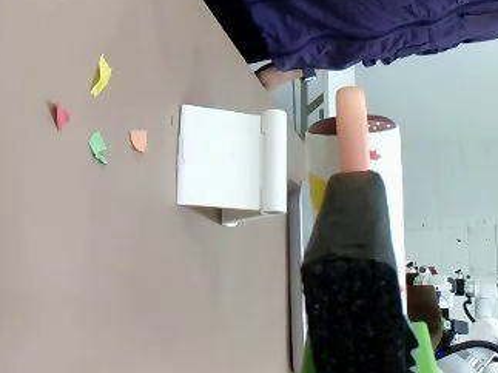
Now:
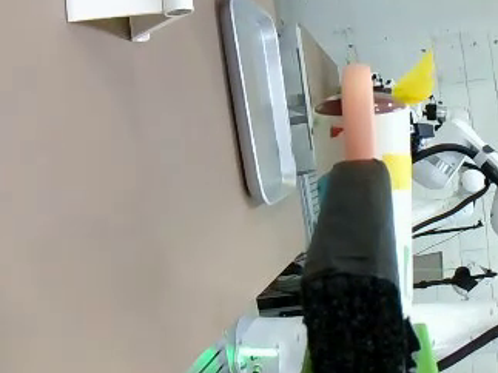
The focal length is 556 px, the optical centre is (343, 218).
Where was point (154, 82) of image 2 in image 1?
[233, 263]
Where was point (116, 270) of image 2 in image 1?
out of view
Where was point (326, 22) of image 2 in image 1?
hidden
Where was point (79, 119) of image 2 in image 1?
[175, 292]
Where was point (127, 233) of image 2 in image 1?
out of view
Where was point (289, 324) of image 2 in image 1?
out of view
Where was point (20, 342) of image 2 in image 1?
out of view
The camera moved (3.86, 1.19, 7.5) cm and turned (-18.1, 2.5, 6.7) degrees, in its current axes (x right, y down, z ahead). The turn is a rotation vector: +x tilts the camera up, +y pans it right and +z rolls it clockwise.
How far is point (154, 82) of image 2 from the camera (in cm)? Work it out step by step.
Match in image 1: (233, 263)
Lens distortion: too large to triangulate
Depth by eye ≈ 57.7 cm
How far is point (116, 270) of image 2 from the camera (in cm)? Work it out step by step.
Match in image 1: out of view, so can't triangulate
Depth by eye ≈ 46.2 cm
